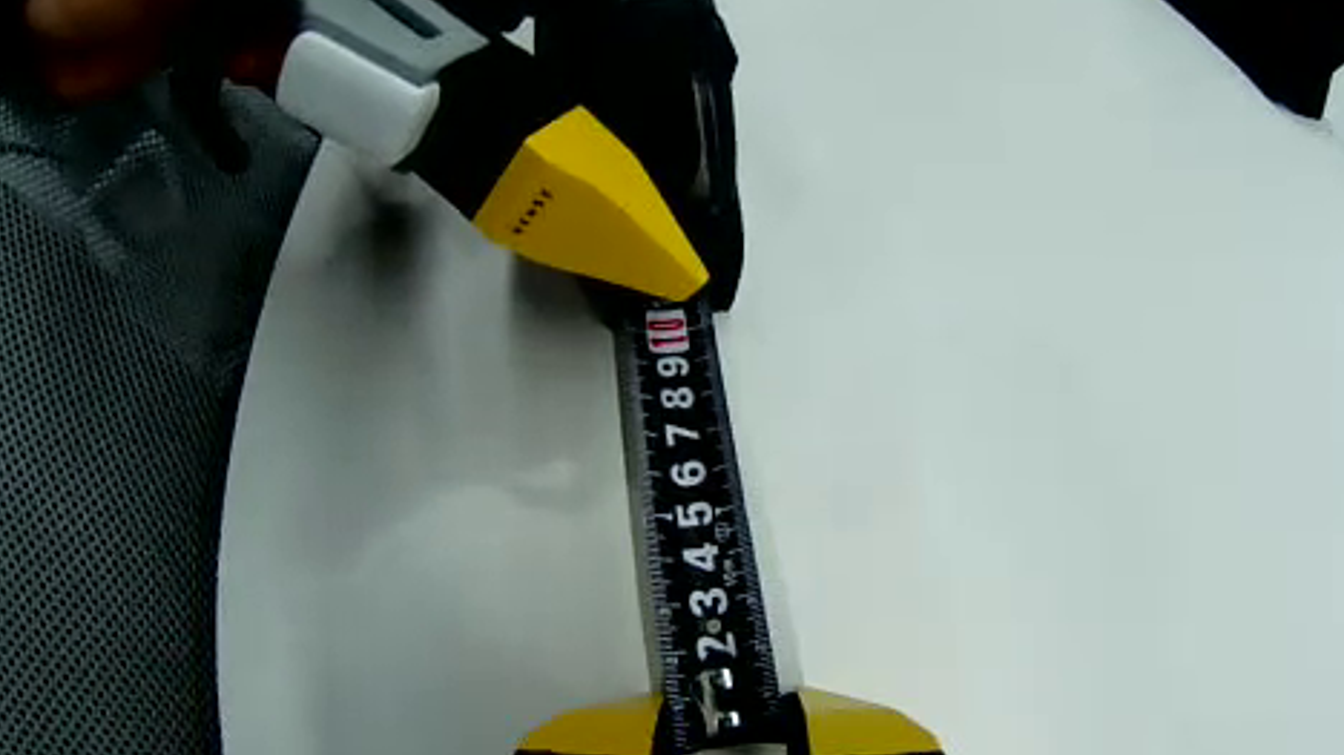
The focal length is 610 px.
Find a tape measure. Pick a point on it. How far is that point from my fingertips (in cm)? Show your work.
Where the fingertips would meet: at (732, 688), depth ≈ 12.5 cm
Tape measure: at (710, 638), depth ≈ 11.7 cm
Forward = object depth - fingertip depth = 11.7 - 12.5 = -0.8 cm
Right of the fingertips ≈ -0.5 cm
Down from the fingertips ≈ -1.6 cm
Straight-line distance = sqrt(forward^2 + right^2 + down^2) = sqrt((-0.8)^2 + (-0.5)^2 + (-1.6)^2) = 1.9 cm
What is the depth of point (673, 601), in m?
0.121
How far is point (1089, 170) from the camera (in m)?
0.192
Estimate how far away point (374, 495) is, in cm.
15.0
